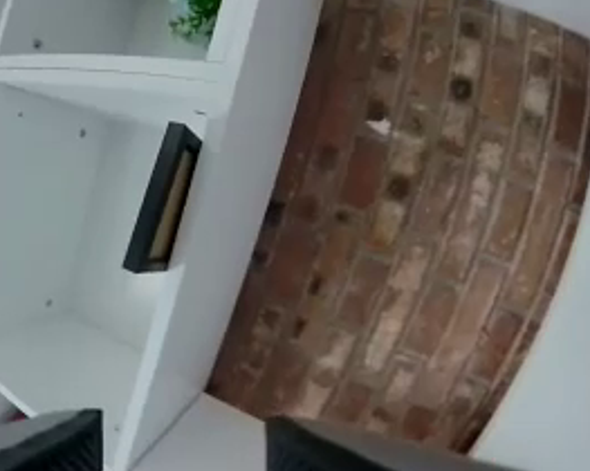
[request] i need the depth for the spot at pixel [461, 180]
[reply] 54.4 centimetres
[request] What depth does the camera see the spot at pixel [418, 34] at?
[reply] 53.4 centimetres
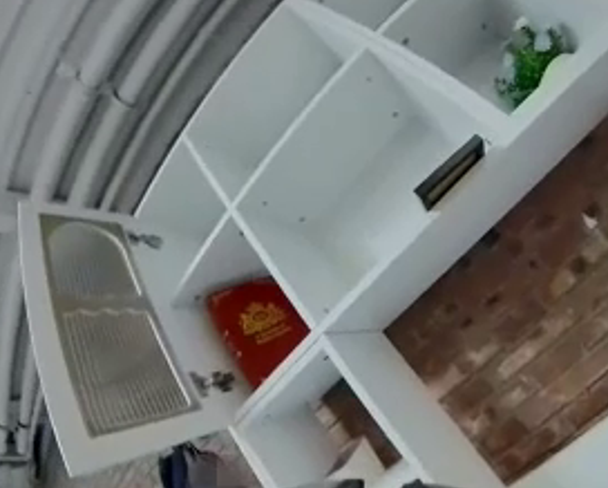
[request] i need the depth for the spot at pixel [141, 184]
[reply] 167.6 centimetres
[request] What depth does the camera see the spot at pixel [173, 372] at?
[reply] 65.2 centimetres
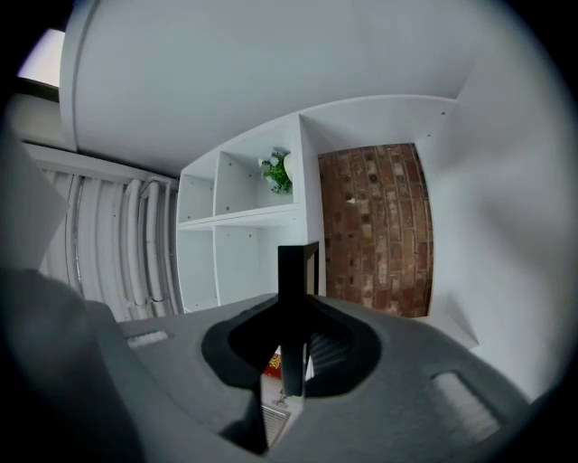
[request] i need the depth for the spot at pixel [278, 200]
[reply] 63.7 centimetres
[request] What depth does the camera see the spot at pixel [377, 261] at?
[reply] 52.1 centimetres
